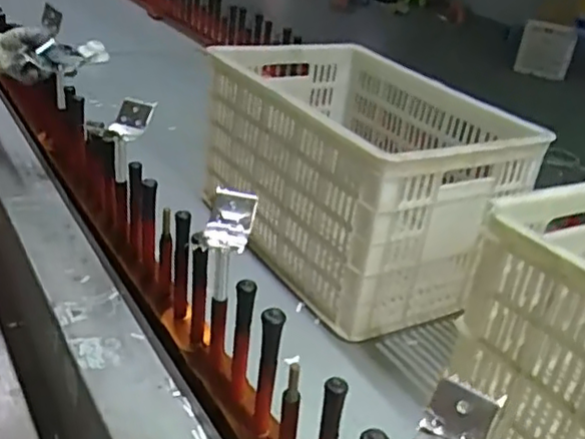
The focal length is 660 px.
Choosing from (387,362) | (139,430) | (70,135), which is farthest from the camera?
(70,135)

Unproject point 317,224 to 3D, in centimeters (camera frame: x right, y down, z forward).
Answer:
(3.2, 0.6, 84.7)

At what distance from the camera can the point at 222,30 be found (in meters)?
1.93

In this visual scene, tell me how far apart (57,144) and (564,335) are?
874 mm

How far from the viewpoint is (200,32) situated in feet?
6.69

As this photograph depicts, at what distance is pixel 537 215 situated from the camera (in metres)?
0.67

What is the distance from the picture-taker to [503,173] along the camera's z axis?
32.09 inches

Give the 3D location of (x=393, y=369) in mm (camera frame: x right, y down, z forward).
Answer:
(127, 189, 827)

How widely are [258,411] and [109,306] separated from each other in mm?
287

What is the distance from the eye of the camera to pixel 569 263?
0.55m

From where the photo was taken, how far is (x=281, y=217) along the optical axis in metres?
0.93

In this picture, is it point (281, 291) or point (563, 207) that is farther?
point (281, 291)

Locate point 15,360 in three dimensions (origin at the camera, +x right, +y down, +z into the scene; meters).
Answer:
(-0.419, 0.213, 1.001)

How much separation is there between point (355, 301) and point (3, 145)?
73.5 centimetres

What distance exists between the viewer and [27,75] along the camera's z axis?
102.4cm

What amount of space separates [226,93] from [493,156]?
42.5cm

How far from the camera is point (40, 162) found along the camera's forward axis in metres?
1.15

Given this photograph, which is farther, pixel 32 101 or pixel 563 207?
pixel 32 101

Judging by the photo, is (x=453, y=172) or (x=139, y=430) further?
(x=453, y=172)

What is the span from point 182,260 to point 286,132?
235 mm

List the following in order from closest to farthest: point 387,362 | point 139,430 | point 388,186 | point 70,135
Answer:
point 139,430 → point 388,186 → point 387,362 → point 70,135

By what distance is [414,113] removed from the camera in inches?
40.54

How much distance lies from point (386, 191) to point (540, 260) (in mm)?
202
